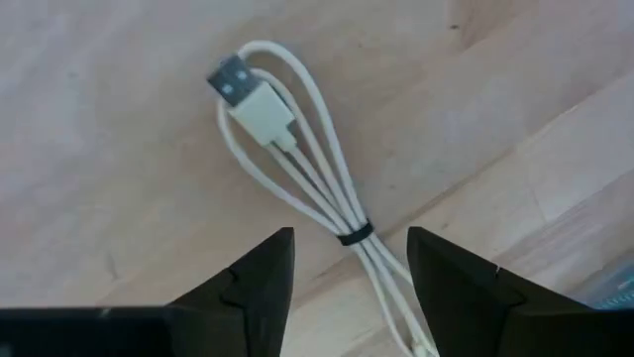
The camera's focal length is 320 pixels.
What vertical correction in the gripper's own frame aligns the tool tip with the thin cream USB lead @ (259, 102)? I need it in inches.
The up/down offset of the thin cream USB lead @ (259, 102) from the tool axis, in gripper coordinates, is 1.7 in up.
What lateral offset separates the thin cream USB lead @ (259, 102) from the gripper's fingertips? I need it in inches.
Just about 1.2 in to the left.
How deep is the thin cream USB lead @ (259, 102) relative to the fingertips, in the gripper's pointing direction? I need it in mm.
The thin cream USB lead @ (259, 102) is 11 mm ahead.
